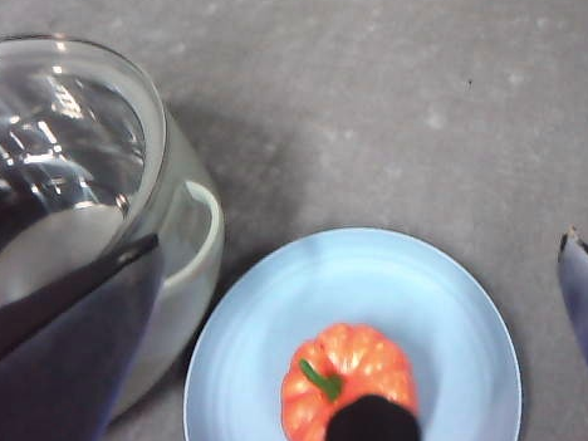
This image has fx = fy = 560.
Input: Measured horizontally, which side edge of the photo is a shorter distance from the plate at (455,319): right or left?
Output: right
Input: If someone blew on the plate at (455,319) from the side facing the middle of the photo, which way would it drift in the image, right or left?
Output: right
